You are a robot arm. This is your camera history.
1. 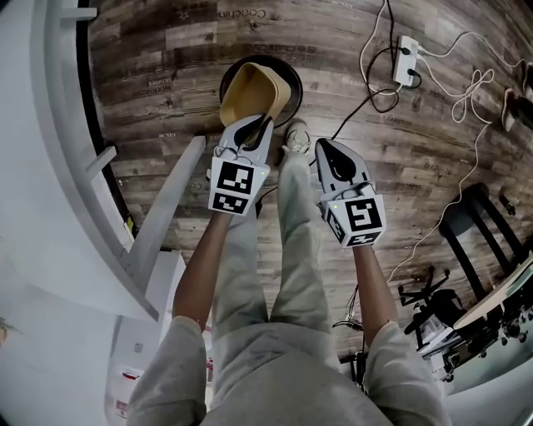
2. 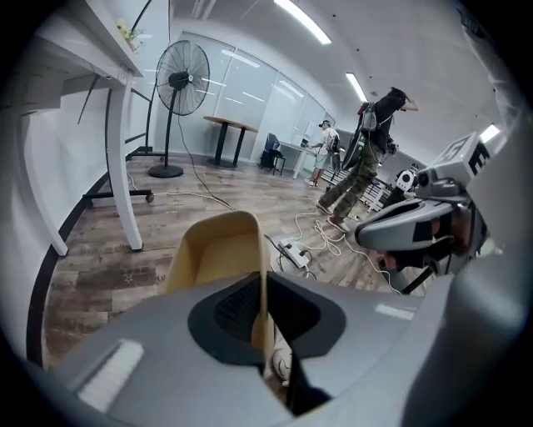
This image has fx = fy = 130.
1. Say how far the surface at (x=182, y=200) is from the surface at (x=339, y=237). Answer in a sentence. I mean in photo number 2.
As the crow flies, the surface at (x=182, y=200) to the surface at (x=339, y=237) is 1.541 metres.
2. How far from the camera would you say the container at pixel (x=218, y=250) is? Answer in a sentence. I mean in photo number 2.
Measured from the camera, the container at pixel (x=218, y=250) is 0.163 metres away.
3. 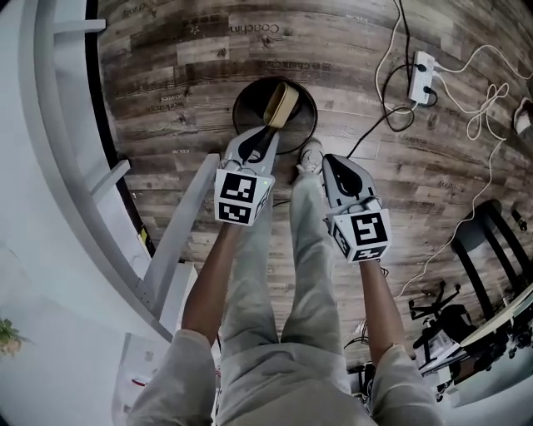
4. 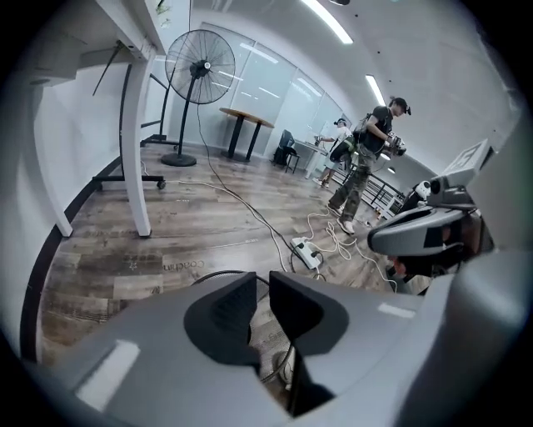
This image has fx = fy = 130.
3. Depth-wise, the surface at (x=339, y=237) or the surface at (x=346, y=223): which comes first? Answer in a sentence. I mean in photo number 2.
Looking at the surface at (x=339, y=237) and the surface at (x=346, y=223), the camera sits closer to the surface at (x=339, y=237).
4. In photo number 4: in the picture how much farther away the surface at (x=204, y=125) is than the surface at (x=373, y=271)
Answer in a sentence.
The difference in camera distance, the surface at (x=204, y=125) minus the surface at (x=373, y=271), is 1.247 metres.
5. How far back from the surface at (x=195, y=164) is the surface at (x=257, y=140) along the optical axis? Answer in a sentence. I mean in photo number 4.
Relative to the surface at (x=195, y=164), the surface at (x=257, y=140) is further back by 1.445 metres.
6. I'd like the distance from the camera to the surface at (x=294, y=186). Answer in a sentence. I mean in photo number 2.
The surface at (x=294, y=186) appears at a camera distance of 2.349 metres.
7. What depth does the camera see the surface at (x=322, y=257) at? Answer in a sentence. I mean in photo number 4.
The surface at (x=322, y=257) appears at a camera distance of 0.794 metres.
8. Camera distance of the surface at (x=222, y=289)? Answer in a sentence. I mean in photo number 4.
Measured from the camera, the surface at (x=222, y=289) is 0.072 metres away.
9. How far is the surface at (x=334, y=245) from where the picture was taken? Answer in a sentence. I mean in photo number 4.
The z-distance from the camera to the surface at (x=334, y=245) is 0.970 metres.
